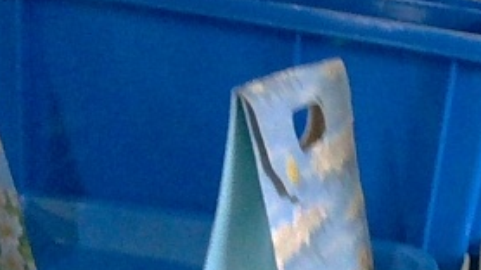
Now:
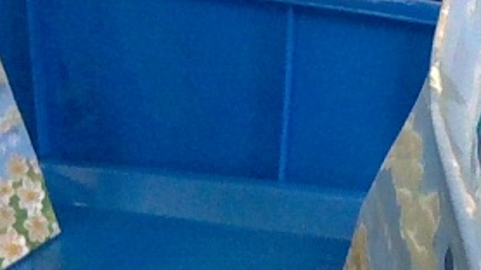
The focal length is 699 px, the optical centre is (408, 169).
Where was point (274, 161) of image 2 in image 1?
hidden
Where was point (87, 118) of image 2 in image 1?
[74, 150]
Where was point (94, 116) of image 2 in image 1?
[82, 148]
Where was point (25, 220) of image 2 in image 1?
out of view
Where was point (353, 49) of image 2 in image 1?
[364, 81]
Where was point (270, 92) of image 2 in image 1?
hidden
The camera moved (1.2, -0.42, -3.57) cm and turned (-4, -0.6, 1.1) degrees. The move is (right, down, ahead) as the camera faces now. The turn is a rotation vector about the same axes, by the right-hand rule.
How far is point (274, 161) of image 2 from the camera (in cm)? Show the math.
Same point in image 1: hidden, so can't triangulate
Depth by eye ≈ 50.5 cm
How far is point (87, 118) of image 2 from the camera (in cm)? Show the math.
Same point in image 1: (74, 150)
Lens distortion: small
With the camera's turn undone = (74, 150) rotated by (4, 0.6, -1.1) degrees = (81, 108)
Shift in y = 108 - 118 = -10 px
Pixels from centre = 108 - 169 = -61 px
Depth = (focal length * move down - pixels from centre * move ahead) / shift = (699 * (-0.42) - (-61) * (-3.57)) / (-10) = (-293.58 - 217.77) / (-10) = -511.35 / (-10) = 51.1 cm
